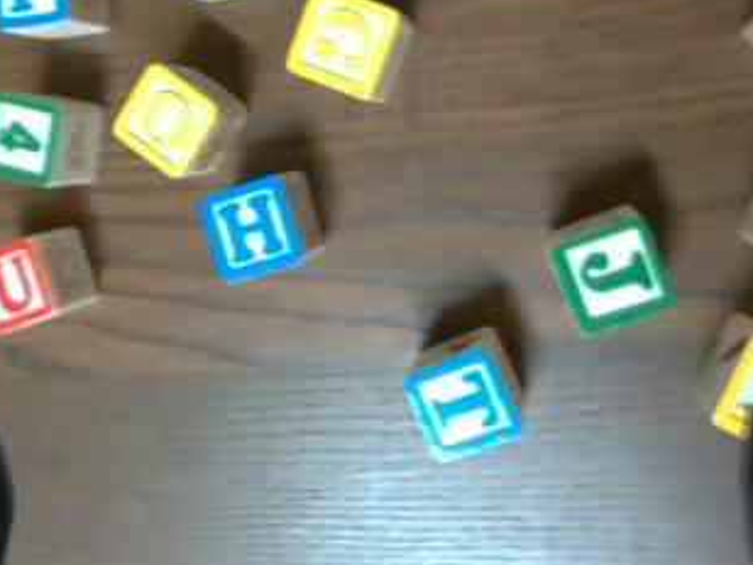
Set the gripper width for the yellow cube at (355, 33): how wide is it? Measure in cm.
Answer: 3.6 centimetres
